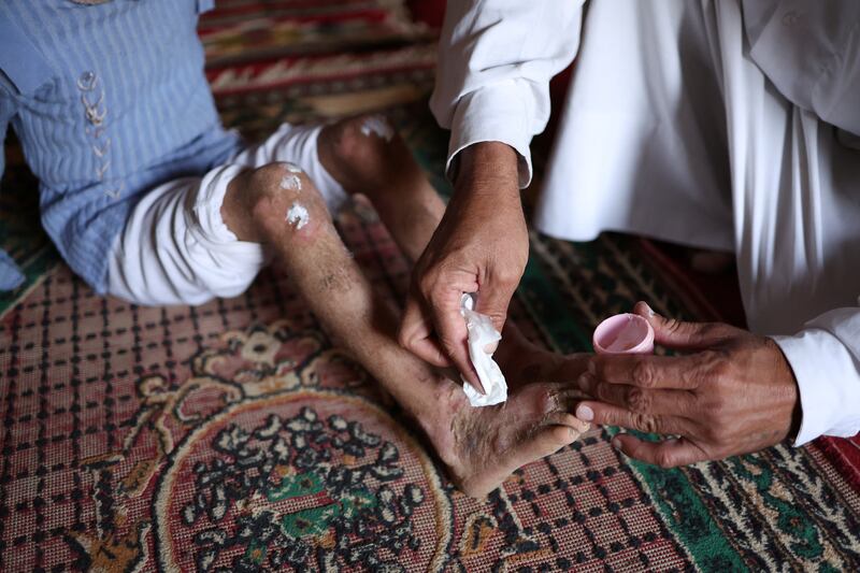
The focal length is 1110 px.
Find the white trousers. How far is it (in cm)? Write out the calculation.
Pixel: (198, 231)
Edges: (110, 294), (320, 128)
Apparent size = √((320 - 110)² + (294 - 128)²) = 268 px
Physical size ≈ 24.3 cm
Distance from the camera = focal length · physical size / apparent size = 1110 · 24.3 / 268 = 100.6 cm
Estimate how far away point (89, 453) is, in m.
0.928
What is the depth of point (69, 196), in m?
1.030
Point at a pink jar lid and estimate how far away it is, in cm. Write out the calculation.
Pixel: (624, 335)
Edges: (593, 337), (653, 333)
Apparent size = √((653 - 593)² + (337 - 333)²) = 60 px
Physical size ≈ 4.5 cm
Distance from the camera = focal length · physical size / apparent size = 1110 · 4.5 / 60 = 83.2 cm
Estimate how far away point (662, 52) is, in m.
0.992
